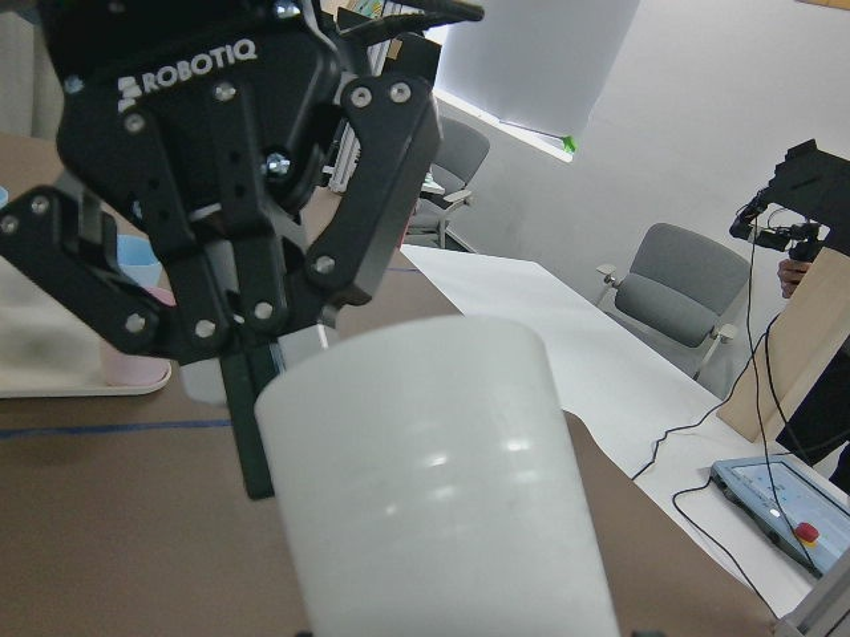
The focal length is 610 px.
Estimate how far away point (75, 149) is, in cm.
18.5
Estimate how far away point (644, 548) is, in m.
0.65
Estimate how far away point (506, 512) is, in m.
0.12
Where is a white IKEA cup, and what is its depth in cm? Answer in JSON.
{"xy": [429, 491], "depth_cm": 11.8}
